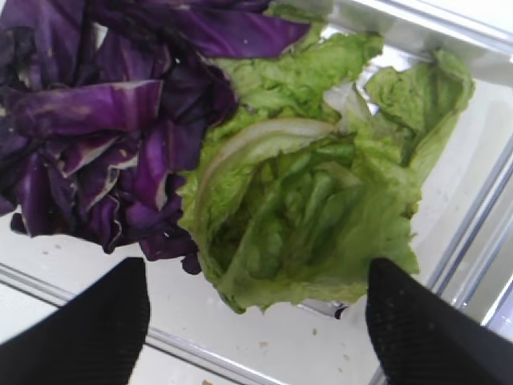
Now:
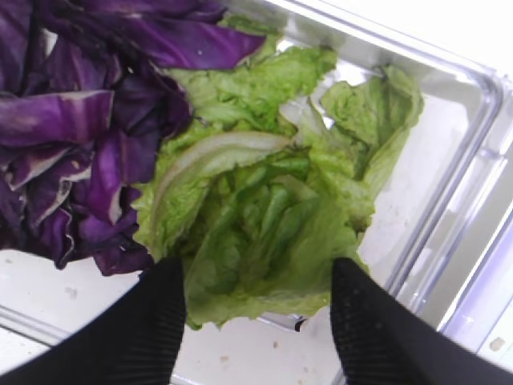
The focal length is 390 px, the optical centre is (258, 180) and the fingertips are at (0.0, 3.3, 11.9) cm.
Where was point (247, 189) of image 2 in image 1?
[291, 176]
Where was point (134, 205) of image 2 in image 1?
[179, 192]
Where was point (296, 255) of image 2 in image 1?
[345, 243]
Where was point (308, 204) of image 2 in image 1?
[353, 192]
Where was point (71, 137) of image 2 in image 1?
[122, 125]
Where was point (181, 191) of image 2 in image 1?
[226, 178]
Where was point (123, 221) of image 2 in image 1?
[167, 208]
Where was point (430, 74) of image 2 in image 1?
[482, 57]
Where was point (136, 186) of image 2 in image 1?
[181, 173]
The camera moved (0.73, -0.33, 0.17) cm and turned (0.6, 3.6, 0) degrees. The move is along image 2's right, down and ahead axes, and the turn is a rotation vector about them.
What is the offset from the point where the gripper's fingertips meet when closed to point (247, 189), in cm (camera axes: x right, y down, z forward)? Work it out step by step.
Match in image 1: (291, 176)
Lens distortion: small
Without the rotation = (291, 176) rotated by (-0.6, -3.6, 0) degrees = (266, 180)
Disparity in x = 266 - 247 = 19 px
Pixels from centre = 266 - 258 = 8 px
Depth = (focal length * move right - pixels from centre * move ahead) / disparity = (390 * 0.73 - 8 * 0.17) / 19 = (284.7 - 1.36) / 19 = 283.34 / 19 = 14.9 cm
Right of the camera = (x - centre x) * depth / focal length = (247 - 258) * 14.9 / 390 = -0.4 cm
Down from the camera = (y - centre y) * depth / focal length = (189 - 180) * 14.9 / 390 = 0.3 cm
Offset = (right, down, depth) - fingertips = (-0.4, 0.3, 14.9) - (0.0, 3.3, 11.9) = (-0.4, -3.0, 3.0) cm
Between the fingers? no
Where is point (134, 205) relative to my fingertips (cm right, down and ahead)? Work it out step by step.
Match in image 1: (179, 192)
Lens distortion: small
Without the rotation = (179, 192) rotated by (-0.6, -3.6, 0) degrees = (153, 196)
Disparity in x = 153 - 134 = 19 px
Pixels from centre = 153 - 258 = -105 px
Depth = (focal length * move right - pixels from centre * move ahead) / disparity = (390 * 0.73 - (-105) * 0.17) / 19 = (284.7 - (-17.85)) / 19 = 302.55 / 19 = 15.9 cm
Right of the camera = (x - centre x) * depth / focal length = (134 - 258) * 15.9 / 390 = -5.1 cm
Down from the camera = (y - centre y) * depth / focal length = (205 - 180) * 15.9 / 390 = 1.0 cm
Offset = (right, down, depth) - fingertips = (-5.1, 1.0, 15.9) - (0.0, 3.3, 11.9) = (-5.1, -2.3, 4.0) cm
Between the fingers? no
